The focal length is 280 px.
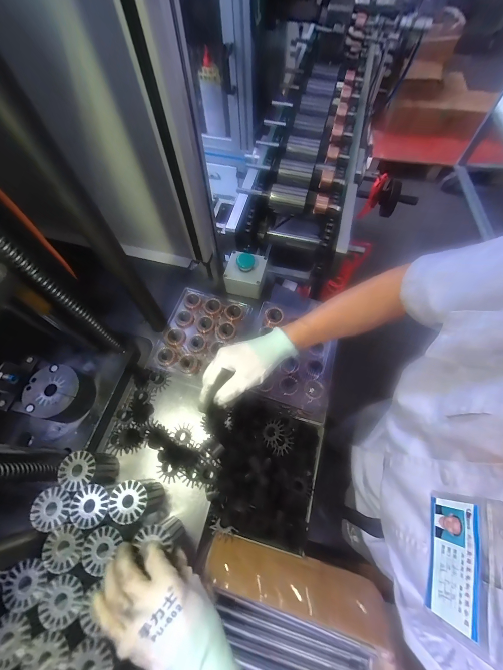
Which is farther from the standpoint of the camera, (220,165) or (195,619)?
(220,165)

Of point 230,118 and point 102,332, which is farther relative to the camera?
point 230,118

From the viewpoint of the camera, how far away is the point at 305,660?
1.373ft

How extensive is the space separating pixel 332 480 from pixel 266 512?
63.9 cm

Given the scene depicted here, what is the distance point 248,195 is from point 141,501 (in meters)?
0.635

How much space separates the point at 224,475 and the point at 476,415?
1.167ft

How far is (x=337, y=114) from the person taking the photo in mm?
767

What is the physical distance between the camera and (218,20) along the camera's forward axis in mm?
670

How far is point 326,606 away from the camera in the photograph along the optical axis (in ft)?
1.334

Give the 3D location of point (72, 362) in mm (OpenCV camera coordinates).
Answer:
(-344, 53, 536)

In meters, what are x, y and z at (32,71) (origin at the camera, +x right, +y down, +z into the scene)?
(-0.295, -0.355, 0.376)

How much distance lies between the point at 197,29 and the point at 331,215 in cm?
58.6

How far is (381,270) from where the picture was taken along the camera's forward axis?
8.135ft

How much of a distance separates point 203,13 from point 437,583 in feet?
3.617

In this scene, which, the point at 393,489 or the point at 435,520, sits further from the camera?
the point at 393,489

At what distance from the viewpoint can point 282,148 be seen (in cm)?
71.5

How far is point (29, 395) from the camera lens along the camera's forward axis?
1.479 feet

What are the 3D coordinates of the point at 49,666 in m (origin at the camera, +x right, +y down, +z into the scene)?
(-0.237, 0.390, 0.328)

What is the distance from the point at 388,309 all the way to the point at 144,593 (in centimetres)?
46.2

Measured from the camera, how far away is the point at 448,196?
2040 millimetres

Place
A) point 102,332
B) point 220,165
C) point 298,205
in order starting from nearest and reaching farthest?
point 102,332
point 298,205
point 220,165

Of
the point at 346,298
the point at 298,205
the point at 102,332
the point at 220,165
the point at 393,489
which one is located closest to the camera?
the point at 393,489

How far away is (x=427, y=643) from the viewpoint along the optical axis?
11.15 inches
